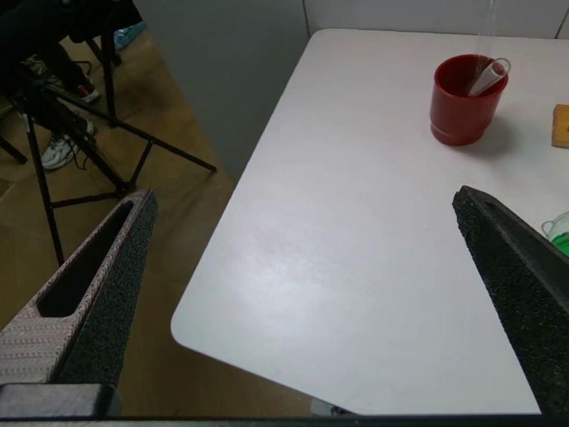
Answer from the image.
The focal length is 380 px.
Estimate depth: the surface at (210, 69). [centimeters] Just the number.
94.3
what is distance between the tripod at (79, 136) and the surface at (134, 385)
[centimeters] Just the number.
88.8
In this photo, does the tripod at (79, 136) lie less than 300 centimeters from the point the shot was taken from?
Yes
